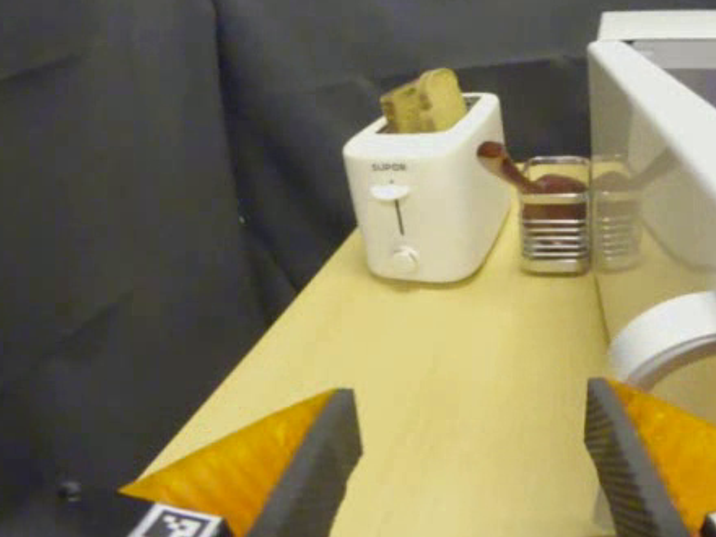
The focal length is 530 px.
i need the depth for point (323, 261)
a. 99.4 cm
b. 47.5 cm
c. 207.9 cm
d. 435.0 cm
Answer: a.
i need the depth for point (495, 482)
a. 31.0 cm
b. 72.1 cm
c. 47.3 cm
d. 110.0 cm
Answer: a.
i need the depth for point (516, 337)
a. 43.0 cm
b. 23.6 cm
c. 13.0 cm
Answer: a.
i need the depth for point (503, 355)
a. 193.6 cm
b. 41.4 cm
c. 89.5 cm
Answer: b.
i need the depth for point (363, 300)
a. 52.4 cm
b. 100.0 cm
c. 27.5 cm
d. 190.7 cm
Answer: a.
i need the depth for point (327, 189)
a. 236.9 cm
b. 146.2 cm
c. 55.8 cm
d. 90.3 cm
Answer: d.
